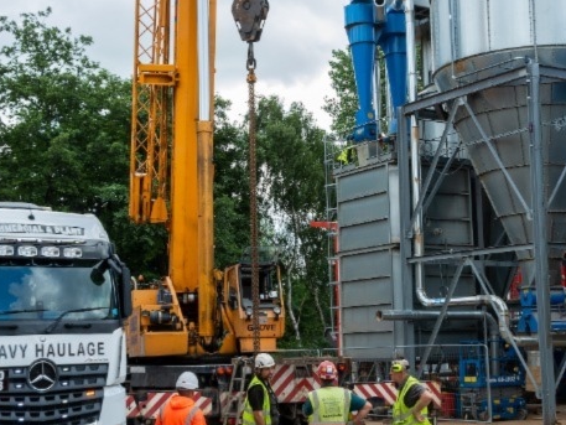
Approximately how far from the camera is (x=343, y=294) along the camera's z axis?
28931mm

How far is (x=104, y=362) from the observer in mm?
12154

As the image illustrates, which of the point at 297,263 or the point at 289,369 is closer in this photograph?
the point at 289,369

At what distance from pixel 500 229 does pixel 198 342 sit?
524 inches

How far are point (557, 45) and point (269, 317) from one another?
987cm

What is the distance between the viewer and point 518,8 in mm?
23407

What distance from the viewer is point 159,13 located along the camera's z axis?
19.7m

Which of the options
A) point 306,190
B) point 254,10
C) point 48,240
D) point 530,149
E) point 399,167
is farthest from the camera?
point 306,190

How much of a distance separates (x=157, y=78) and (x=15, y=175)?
2409 centimetres

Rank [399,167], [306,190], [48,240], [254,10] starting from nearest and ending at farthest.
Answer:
[48,240]
[254,10]
[399,167]
[306,190]

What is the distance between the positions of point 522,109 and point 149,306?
1011cm

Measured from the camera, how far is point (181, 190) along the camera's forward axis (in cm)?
1816

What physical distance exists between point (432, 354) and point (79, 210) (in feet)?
60.1

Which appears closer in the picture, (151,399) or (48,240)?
(48,240)

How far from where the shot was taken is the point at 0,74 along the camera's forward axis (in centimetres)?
4411

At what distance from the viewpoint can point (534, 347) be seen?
24893 mm

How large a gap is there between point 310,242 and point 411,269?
26683 millimetres

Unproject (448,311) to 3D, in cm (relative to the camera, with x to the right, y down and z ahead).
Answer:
(424, 253, 2645)

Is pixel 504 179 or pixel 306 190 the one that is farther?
pixel 306 190

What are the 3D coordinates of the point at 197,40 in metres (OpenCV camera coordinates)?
(-1.51, -3.05, 18.40)

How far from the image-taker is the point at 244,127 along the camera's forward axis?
4792 centimetres

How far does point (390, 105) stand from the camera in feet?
99.3

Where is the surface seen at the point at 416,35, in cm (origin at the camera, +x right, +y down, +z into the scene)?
(410, -543, 3166)
